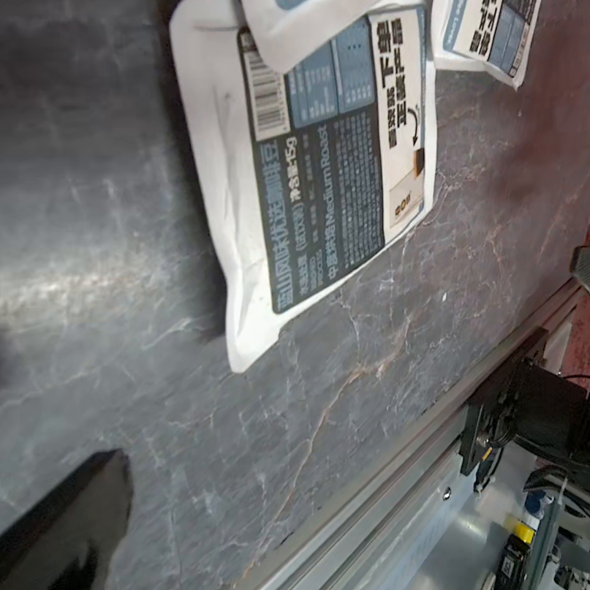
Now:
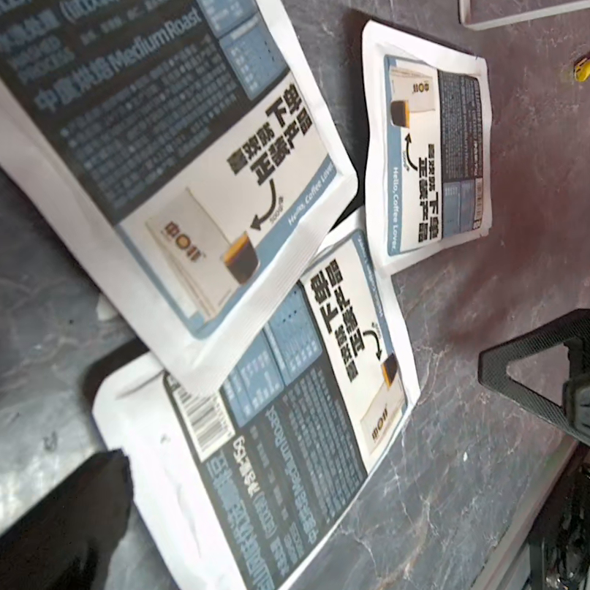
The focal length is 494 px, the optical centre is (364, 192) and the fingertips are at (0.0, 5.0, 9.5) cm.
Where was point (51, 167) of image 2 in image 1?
out of view
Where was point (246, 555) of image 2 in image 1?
[276, 256]
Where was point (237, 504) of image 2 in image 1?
[278, 201]
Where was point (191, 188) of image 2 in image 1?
out of view
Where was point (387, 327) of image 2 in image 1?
[425, 119]
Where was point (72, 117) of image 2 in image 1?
out of view
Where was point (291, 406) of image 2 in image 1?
[339, 136]
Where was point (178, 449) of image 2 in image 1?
[239, 116]
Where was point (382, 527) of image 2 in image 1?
[371, 319]
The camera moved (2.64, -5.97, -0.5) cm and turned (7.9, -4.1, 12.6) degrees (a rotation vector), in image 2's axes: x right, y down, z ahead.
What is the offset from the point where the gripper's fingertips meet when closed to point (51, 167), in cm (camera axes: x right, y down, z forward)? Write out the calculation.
Same point in image 1: out of view, so can't triangulate
Estimated depth ≈ 10.8 cm
Right of the camera = (x - centre x) × depth / focal length = (51 - 364) × 10.8 / 494 = -6.8 cm
Down from the camera = (y - centre y) × depth / focal length = (167 - 192) × 10.8 / 494 = -0.5 cm
Offset = (right, down, depth) - fingertips = (-6.8, -0.5, 10.8) - (0.0, 5.0, 9.5) = (-6.8, -5.5, 1.3) cm
Between the fingers? no
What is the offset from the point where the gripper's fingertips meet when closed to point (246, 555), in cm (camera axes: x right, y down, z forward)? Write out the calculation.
Same point in image 1: (276, 256)
Lens distortion: small, but non-square pixels can throw off triangulation
Estimated depth ≈ 14.6 cm
Right of the camera ≈ -3.5 cm
Down from the camera ≈ 10.1 cm
Offset = (right, down, depth) - fingertips = (-3.5, 10.1, 14.6) - (0.0, 5.0, 9.5) = (-3.5, 5.1, 5.1) cm
Between the fingers? no
